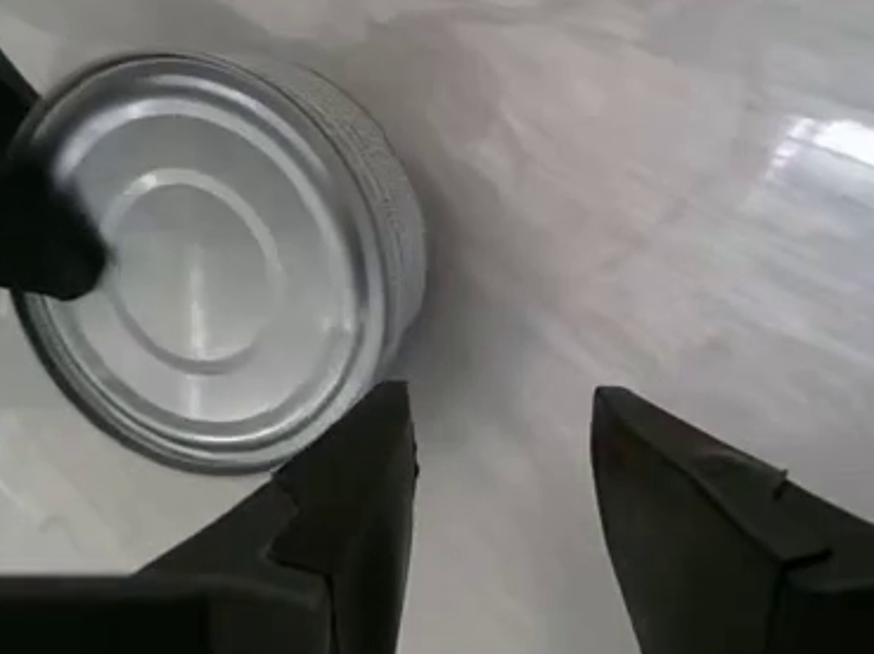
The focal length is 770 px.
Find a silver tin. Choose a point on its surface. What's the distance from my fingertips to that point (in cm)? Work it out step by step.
Where the fingertips would meet: at (507, 413), depth ≈ 10.9 cm
Silver tin: at (228, 169), depth ≈ 15.1 cm
Ahead = object depth - fingertip depth = 15.1 - 10.9 = 4.2 cm
Right of the fingertips ≈ -5.1 cm
Down from the fingertips ≈ -4.1 cm
Straight-line distance = √(ahead² + right² + down²) = √(4.2² + (-5.1)² + (-4.1)²) = 7.8 cm
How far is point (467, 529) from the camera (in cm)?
16.6
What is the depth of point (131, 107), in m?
0.155
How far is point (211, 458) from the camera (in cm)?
16.3
